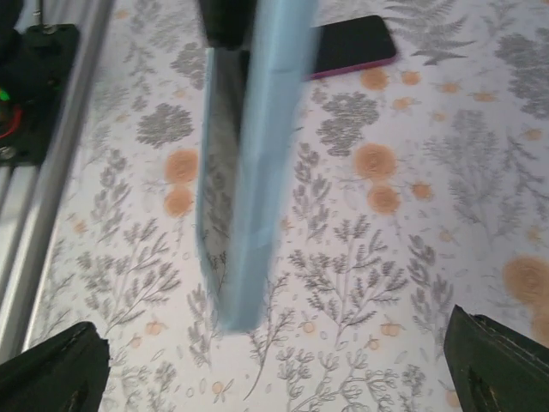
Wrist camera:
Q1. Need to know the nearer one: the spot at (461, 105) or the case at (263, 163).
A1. case at (263, 163)

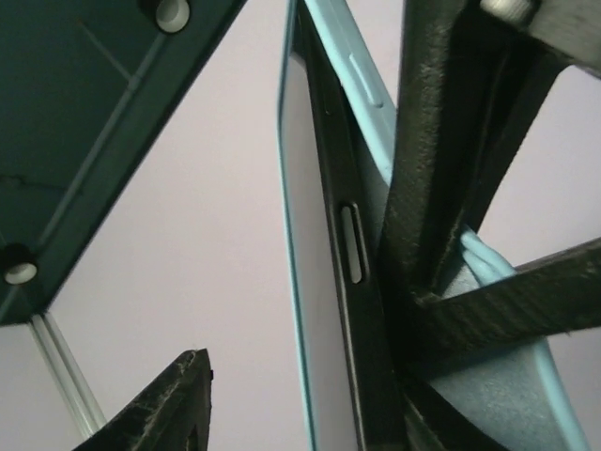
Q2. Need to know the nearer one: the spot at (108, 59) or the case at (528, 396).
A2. case at (528, 396)

